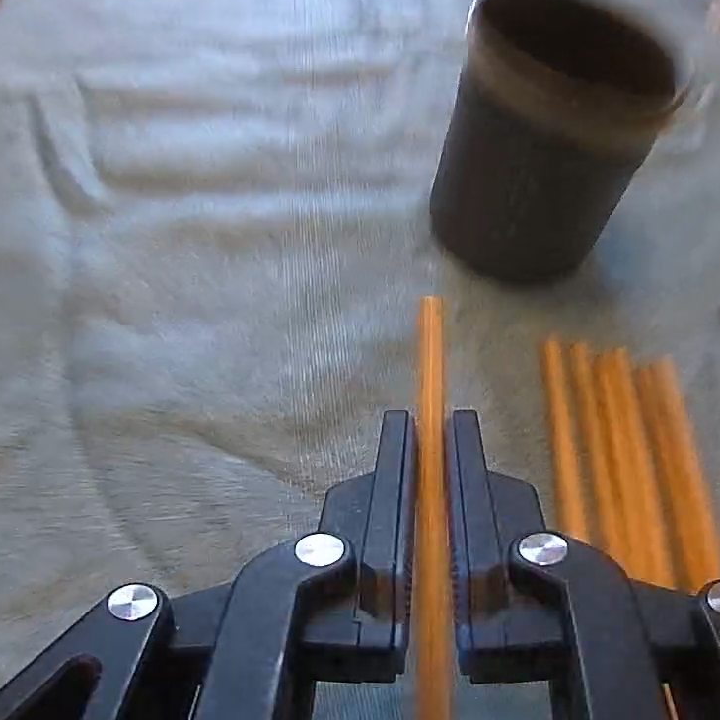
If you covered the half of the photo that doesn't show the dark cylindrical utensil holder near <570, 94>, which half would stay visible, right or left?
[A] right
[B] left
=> [A] right
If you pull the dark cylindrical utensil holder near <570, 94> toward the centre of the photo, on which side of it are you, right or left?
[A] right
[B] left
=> [B] left
